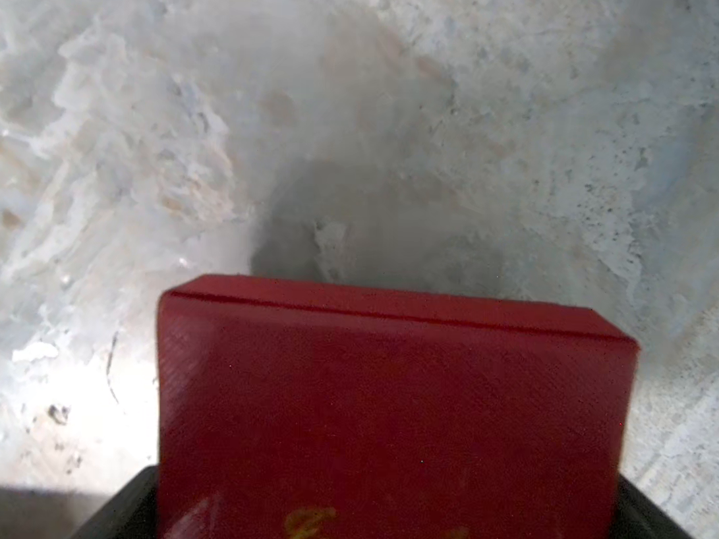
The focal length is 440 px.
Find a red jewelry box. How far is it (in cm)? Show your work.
Position in the image: (395, 428)
Endpoints: (159, 456), (620, 457)
Size in pixels = √((620 - 159)² + (457 - 456)²) = 461 px
Physical size ≈ 8.0 cm
Distance = focal length · physical size / size in pixels = 440 · 8.0 / 461 = 7.6 cm
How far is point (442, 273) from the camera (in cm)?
11.8
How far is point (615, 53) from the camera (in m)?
0.11
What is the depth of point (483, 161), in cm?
11.3
